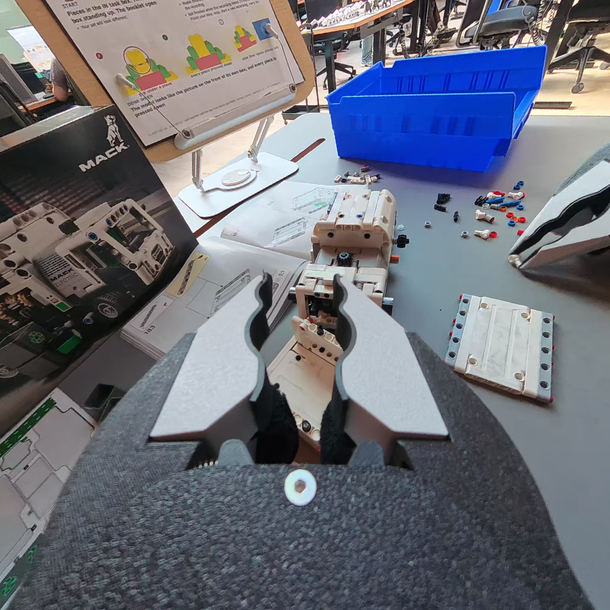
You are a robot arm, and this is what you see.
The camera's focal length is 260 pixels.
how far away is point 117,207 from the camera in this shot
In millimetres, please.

around 292 millimetres

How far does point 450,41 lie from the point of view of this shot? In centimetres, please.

around 381.6 centimetres

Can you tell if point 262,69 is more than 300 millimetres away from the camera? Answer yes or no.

yes

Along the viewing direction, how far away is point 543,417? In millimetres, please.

around 191 millimetres

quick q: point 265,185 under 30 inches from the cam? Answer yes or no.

yes

